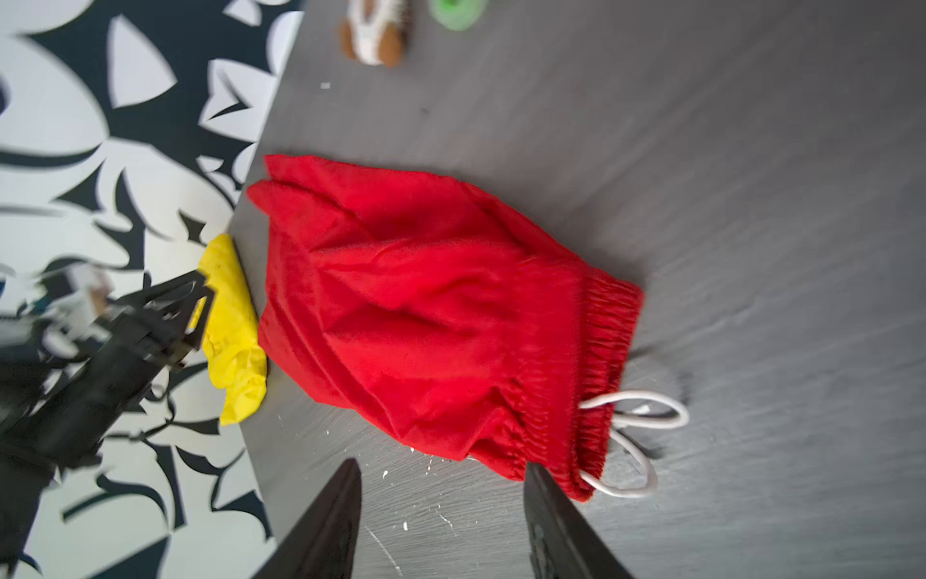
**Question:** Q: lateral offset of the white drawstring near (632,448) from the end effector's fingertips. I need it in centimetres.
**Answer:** Estimate: 13.0 centimetres to the right.

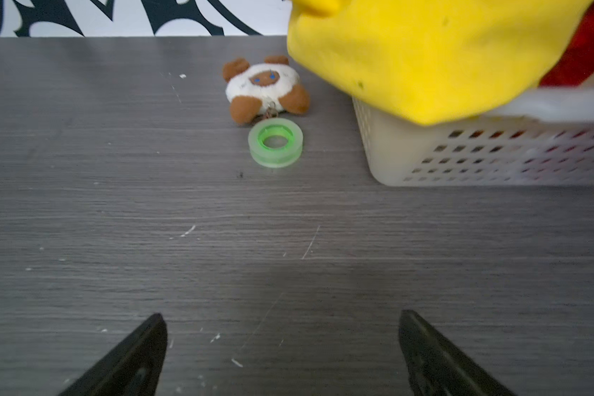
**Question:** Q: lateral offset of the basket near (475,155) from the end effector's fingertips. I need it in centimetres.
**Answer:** Estimate: 12.7 centimetres to the right.

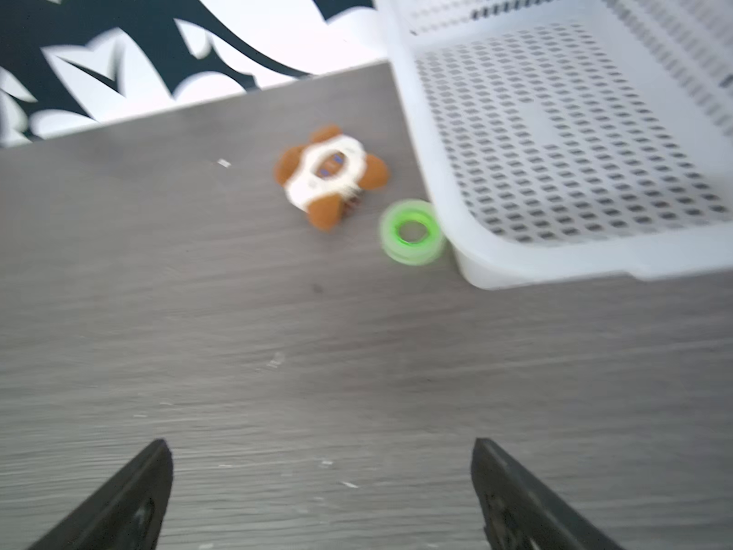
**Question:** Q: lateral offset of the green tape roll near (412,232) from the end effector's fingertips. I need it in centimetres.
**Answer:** Estimate: 7.3 centimetres to the right.

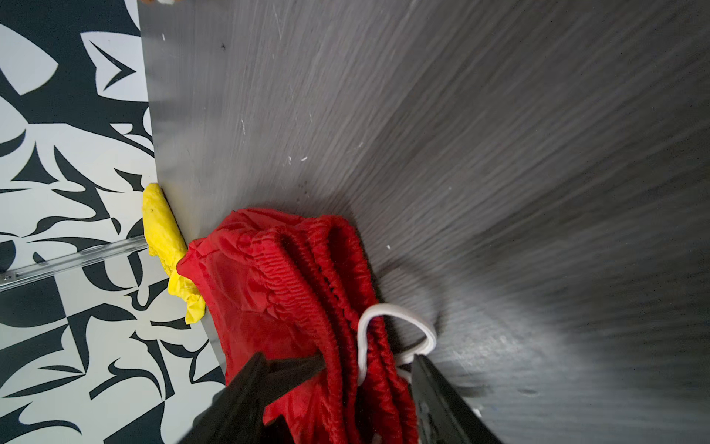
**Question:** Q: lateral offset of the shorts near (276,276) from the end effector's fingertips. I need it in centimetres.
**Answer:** Estimate: 3.8 centimetres to the left.

